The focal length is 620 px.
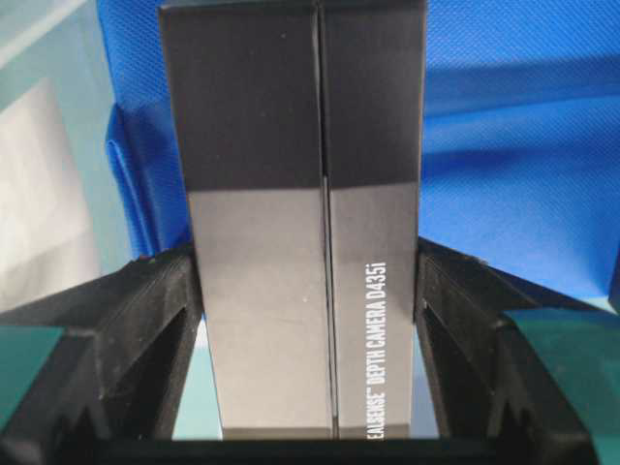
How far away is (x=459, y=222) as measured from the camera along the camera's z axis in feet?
0.800

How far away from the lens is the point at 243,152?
0.137m

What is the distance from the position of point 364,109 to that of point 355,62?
1.0cm

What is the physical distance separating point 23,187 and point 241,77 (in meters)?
0.054

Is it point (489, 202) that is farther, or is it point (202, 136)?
point (489, 202)

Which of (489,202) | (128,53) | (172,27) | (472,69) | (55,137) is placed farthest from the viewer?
(489,202)

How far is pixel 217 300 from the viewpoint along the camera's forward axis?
15.3 centimetres

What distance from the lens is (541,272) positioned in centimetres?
26.0

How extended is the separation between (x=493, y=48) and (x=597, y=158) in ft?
0.209

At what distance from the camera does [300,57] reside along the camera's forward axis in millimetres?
128

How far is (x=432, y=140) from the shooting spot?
228 mm

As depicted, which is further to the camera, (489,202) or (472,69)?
(489,202)

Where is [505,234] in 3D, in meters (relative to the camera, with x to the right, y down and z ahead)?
(0.083, 0.003, 0.248)

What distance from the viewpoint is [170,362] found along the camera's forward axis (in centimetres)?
14.2

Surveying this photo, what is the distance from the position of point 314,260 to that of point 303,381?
3.6cm

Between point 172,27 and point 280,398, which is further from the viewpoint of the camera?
point 280,398

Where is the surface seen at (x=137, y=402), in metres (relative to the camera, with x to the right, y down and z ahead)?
(-0.034, 0.036, 0.128)

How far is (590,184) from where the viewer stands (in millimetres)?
239

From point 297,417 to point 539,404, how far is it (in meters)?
0.091

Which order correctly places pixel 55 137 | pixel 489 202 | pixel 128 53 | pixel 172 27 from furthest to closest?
pixel 489 202 > pixel 128 53 > pixel 55 137 > pixel 172 27

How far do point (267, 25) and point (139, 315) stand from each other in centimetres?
6.3

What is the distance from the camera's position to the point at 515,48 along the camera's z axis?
21.0 cm

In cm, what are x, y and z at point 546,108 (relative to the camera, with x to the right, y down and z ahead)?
(9.0, -4.3, 22.4)
